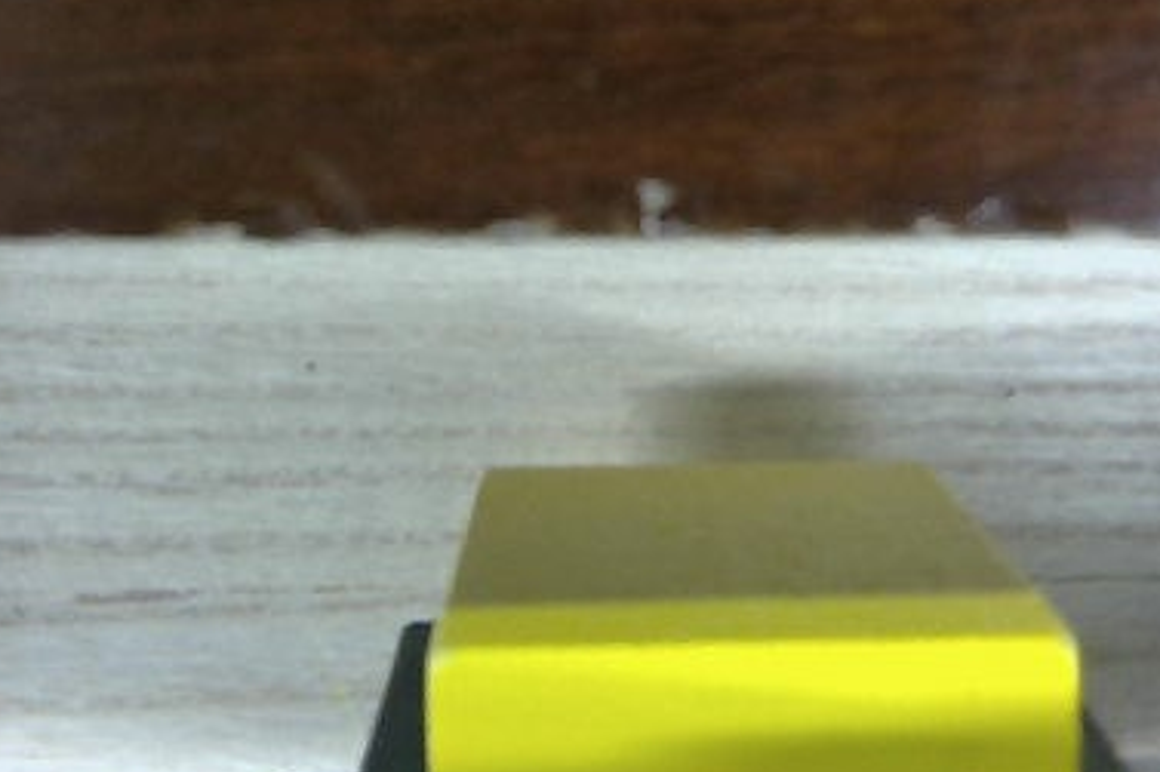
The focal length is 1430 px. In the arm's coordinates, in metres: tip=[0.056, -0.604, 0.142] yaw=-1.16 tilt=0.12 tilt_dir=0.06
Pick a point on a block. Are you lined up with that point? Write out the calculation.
Block: at (752, 684)
Where the gripper would land: (709, 692)
Gap right in the image: about -0.002 m
Gap up in the image: about 0.020 m
Image right, in the arm's axes = (cos(yaw), sin(yaw)) = (cos(-1.16), sin(-1.16)) = (0.399, -0.917)
Image up, in the arm's axes = (-sin(yaw), cos(yaw)) = (0.917, 0.399)
Move = gap right * image right + gap up * image up = -0.002 * (0.399, -0.917) + 0.020 * (0.917, 0.399) = (0.018, 0.010) m
New position = tip + move = (0.056, -0.604) + (0.018, 0.010) = (0.074, -0.594) m
Length of the move = sqrt(0.018^2 + 0.010^2) = 0.021 m
Lined up (within 0.02 m)? 0.021 >= 0.02, so no
